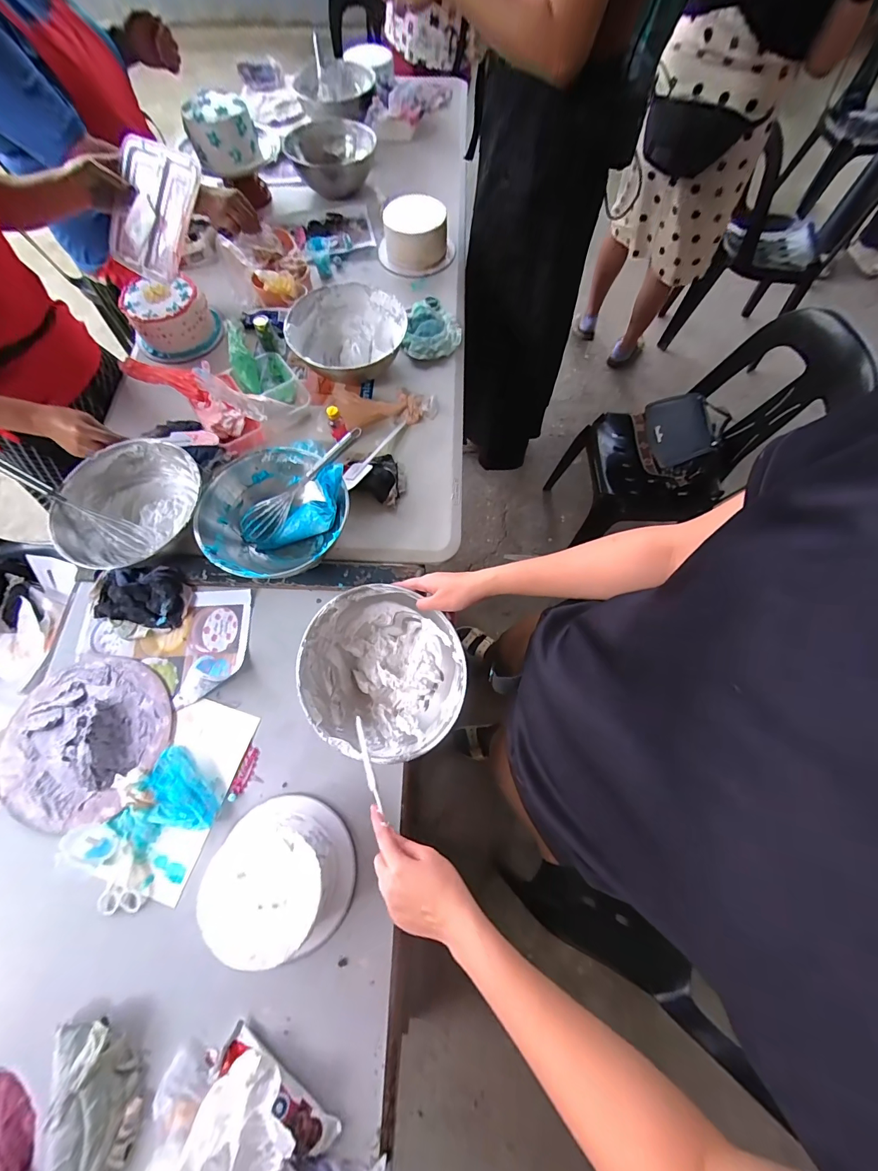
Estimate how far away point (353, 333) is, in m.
0.787
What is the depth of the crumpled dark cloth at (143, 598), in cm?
67.7
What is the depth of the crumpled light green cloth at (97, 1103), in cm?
45.1
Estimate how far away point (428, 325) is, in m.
0.891
